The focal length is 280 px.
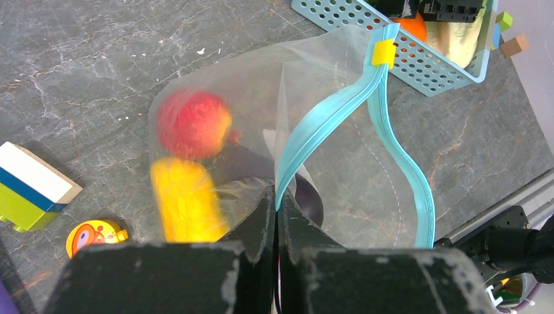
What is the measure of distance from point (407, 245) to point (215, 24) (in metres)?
0.396

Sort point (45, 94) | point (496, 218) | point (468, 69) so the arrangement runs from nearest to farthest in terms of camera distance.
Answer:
point (45, 94), point (468, 69), point (496, 218)

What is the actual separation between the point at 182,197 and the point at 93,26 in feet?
0.715

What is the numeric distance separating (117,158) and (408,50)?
382 millimetres

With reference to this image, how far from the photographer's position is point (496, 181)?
0.489 meters

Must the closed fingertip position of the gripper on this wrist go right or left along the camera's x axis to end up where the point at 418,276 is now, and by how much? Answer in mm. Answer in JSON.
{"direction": "right", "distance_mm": 17}

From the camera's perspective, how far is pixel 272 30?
387 mm

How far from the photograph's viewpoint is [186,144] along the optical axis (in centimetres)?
29.3

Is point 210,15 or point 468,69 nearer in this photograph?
point 210,15

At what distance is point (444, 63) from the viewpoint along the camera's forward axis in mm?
376

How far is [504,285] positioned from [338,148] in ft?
1.204

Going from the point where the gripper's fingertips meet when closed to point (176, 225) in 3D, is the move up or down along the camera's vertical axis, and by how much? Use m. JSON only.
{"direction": "down", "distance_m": 0.046}

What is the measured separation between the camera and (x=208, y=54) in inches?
13.73

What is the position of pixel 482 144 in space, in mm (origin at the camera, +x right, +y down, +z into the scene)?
(354, -23, 494)

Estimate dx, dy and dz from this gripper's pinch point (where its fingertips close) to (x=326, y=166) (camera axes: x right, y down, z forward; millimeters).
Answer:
(63, -7, 230)

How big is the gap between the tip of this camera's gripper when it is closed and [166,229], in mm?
185

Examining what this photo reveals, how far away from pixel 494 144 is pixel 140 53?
58.2 cm

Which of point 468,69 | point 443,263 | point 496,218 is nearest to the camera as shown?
point 443,263

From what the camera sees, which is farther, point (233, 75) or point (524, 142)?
point (524, 142)

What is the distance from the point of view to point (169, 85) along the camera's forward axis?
32.6cm

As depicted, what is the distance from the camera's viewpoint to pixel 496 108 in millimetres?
525

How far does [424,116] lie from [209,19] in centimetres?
35.5

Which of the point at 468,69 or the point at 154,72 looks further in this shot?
the point at 468,69

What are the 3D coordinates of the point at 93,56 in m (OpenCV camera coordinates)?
(-0.205, -0.110, 0.304)

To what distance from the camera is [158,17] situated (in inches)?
13.21

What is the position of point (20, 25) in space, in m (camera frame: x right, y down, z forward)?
(-0.265, -0.134, 0.286)

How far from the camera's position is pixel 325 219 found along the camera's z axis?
363 mm
